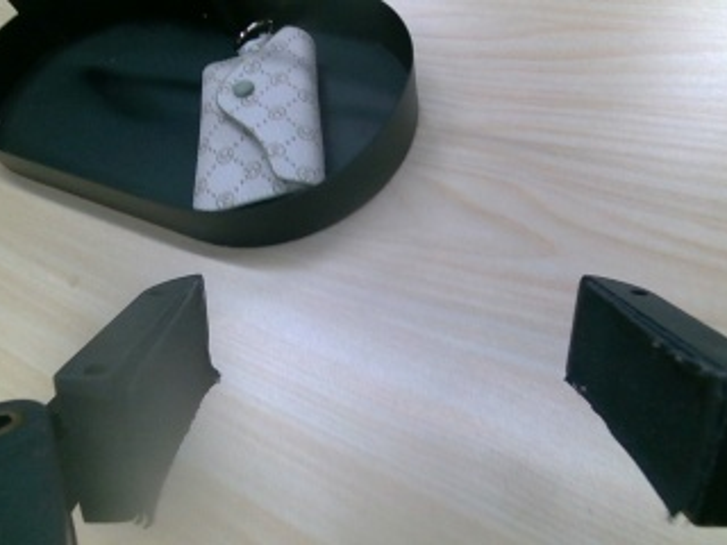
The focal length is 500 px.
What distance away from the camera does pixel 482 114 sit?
23.8 centimetres

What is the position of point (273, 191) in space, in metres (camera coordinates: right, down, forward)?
(-0.039, -0.035, 0.212)

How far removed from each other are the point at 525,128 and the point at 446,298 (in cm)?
9.3

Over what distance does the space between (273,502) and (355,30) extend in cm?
24.0

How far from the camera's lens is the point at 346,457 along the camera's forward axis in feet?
0.572

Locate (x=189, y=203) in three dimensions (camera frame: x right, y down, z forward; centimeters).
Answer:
(-8.7, -3.5, 24.5)

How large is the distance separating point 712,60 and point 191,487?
28.5 cm

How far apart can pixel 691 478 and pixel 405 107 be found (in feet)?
0.591

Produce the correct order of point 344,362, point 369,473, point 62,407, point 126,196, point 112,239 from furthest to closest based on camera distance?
point 112,239
point 126,196
point 344,362
point 369,473
point 62,407

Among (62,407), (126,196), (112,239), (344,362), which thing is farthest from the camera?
(112,239)

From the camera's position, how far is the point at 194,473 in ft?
0.594

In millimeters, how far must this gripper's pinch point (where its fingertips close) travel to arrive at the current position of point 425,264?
95

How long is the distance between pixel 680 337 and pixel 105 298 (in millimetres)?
228

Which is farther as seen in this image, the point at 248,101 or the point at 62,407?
the point at 248,101

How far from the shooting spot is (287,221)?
21.0 cm

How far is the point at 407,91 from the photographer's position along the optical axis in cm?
21.5

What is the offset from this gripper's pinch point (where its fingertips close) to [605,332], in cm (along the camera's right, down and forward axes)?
(3.9, 0.4, -2.2)

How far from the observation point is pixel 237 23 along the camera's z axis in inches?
12.04

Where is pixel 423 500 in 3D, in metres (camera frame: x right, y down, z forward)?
(0.020, 0.075, 0.163)

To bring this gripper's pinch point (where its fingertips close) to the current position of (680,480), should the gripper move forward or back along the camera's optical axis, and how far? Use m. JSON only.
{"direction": "back", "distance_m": 0.039}

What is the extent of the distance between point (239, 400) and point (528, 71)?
8.07 inches

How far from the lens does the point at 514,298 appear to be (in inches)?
7.51

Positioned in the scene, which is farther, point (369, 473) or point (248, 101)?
point (248, 101)

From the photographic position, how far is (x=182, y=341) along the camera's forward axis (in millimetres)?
86

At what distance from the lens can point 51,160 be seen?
0.287 m

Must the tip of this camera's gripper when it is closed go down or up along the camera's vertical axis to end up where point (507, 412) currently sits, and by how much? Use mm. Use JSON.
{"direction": "down", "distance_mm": 42}

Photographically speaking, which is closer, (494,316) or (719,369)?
(719,369)
